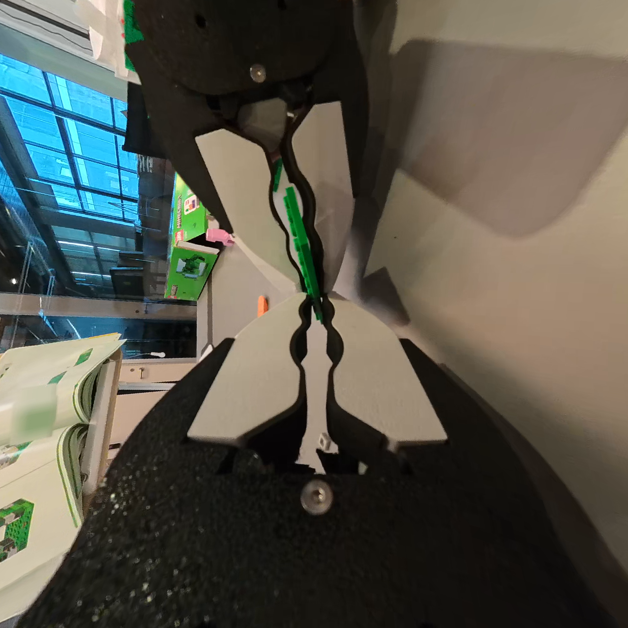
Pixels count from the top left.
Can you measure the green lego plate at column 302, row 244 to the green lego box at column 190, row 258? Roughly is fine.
About 449mm.
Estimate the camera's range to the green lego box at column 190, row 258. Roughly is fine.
About 488mm.
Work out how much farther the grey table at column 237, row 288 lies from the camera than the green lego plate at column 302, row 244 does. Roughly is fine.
About 267mm.
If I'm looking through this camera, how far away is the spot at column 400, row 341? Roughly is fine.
About 95mm.
